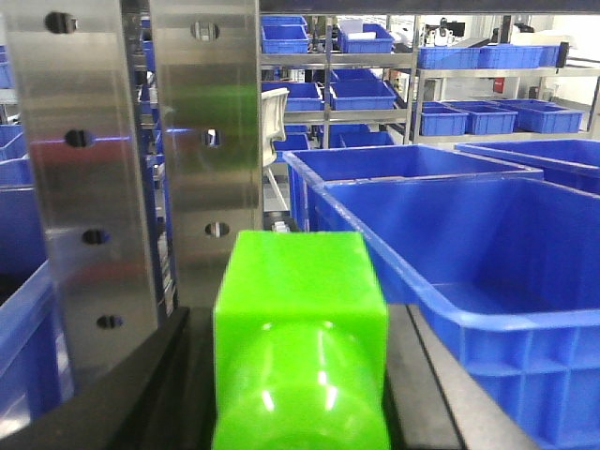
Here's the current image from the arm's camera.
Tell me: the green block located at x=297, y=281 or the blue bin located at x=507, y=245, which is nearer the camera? The green block.
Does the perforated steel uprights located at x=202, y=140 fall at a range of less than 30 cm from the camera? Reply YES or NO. YES.
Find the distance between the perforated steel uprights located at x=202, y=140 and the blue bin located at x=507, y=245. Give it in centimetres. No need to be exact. 58 cm.
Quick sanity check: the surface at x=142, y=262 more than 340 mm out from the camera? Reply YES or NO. NO.
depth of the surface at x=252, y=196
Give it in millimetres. 247 mm.
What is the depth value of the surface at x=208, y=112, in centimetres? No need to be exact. 23 cm.
